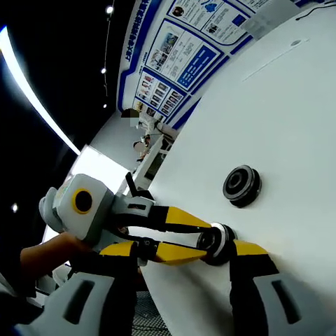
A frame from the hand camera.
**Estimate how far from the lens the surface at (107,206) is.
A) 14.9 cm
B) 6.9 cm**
A

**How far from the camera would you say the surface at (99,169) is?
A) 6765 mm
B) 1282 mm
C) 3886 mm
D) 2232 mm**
C

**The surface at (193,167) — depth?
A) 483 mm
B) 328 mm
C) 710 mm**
B

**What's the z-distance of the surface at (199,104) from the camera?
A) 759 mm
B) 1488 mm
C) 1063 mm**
A

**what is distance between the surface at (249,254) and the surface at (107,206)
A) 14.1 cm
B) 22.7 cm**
A

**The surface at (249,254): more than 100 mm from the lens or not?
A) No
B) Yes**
A

